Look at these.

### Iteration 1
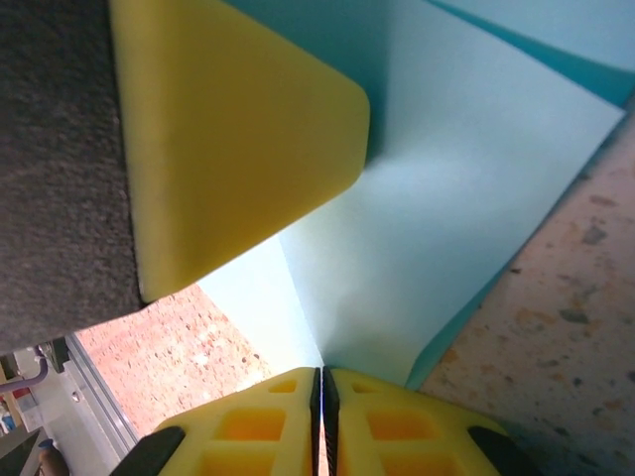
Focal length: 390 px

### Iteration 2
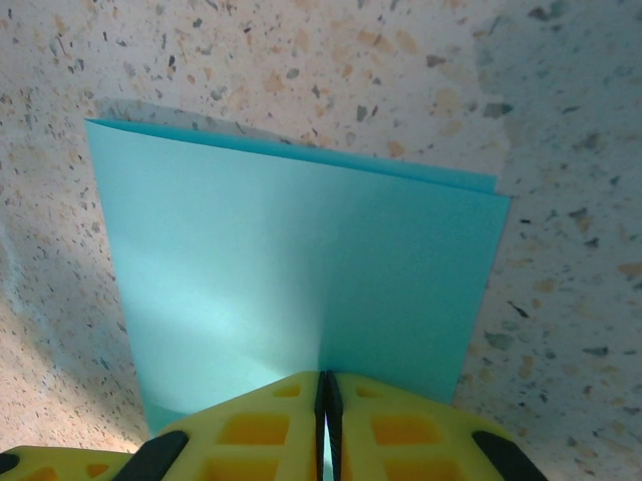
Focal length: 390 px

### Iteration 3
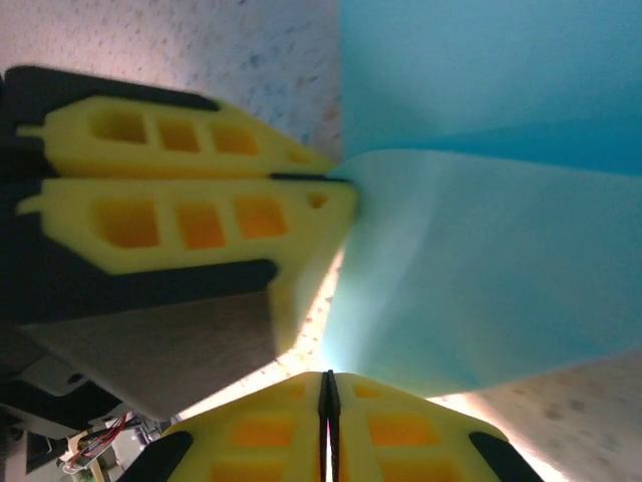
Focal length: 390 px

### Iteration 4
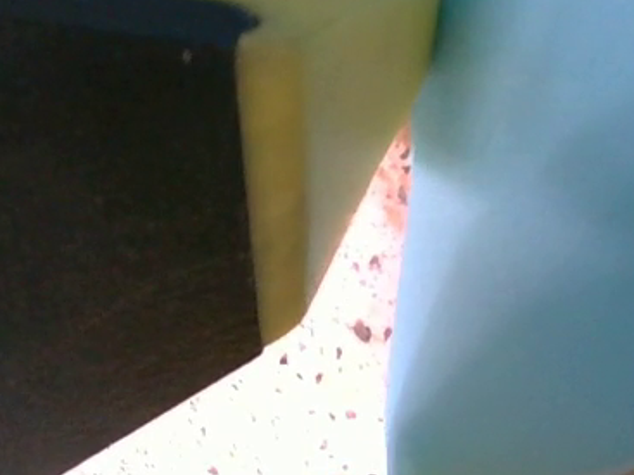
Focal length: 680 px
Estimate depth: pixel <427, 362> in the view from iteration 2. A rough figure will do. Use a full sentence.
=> Seen from the camera, pixel <427, 362> in the view from iteration 2 lies at a depth of 8 centimetres.
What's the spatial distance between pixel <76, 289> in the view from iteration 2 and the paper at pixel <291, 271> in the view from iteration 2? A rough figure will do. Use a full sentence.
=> The vector from pixel <76, 289> in the view from iteration 2 to the paper at pixel <291, 271> in the view from iteration 2 has a length of 9 centimetres.
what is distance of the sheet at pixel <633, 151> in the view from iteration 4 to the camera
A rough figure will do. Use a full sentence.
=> The distance from the camera to the sheet at pixel <633, 151> in the view from iteration 4 is 6 centimetres.
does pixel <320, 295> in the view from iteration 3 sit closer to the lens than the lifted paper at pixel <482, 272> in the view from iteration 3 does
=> No
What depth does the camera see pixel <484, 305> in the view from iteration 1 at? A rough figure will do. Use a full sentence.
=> The z-distance from the camera to pixel <484, 305> in the view from iteration 1 is 6 centimetres.
